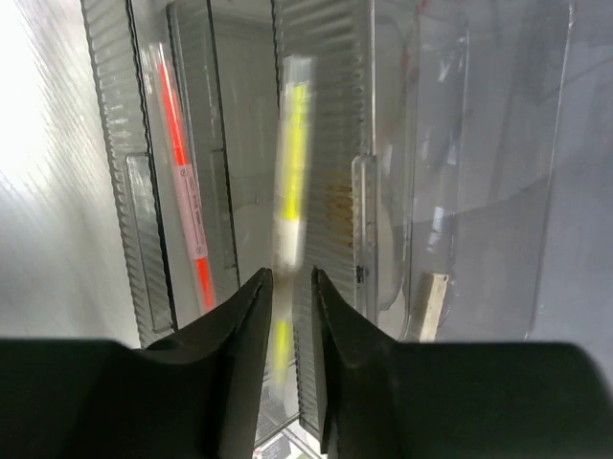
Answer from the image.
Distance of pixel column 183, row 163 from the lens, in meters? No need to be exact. Approx. 0.18 meters.
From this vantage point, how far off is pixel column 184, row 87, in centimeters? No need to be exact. Approx. 22 centimeters.
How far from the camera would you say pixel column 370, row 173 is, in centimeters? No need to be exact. Approx. 13 centimeters.
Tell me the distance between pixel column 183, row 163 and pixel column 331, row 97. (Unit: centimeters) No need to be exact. Approx. 8 centimeters.
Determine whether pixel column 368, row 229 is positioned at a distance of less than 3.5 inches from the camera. No.
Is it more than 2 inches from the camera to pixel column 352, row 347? Yes.
